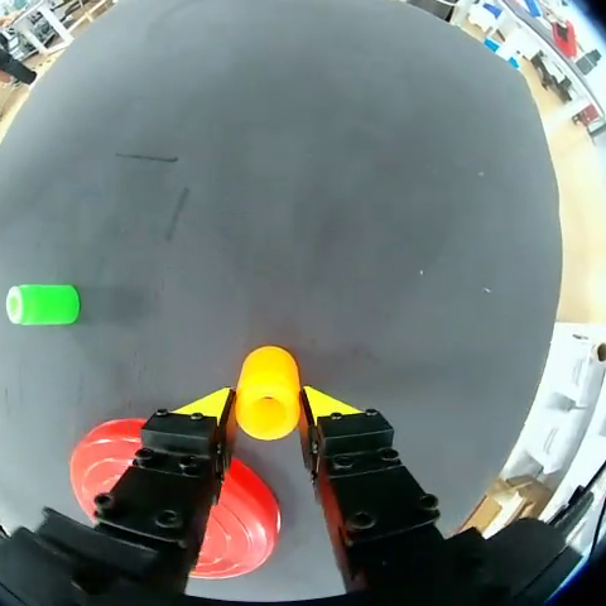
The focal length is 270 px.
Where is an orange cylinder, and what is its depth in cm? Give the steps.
Pixel: (268, 392)
Edge pixels: (237, 391), (299, 394)
Size in pixels = √((299 − 237)² + (394 − 391)²) = 62 px
Physical size ≈ 2.8 cm
Distance = focal length × physical size / size in pixels = 270 × 2.8 / 62 = 12.2 cm
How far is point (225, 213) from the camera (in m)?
0.151
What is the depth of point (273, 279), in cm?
15.0
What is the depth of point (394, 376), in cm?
14.6
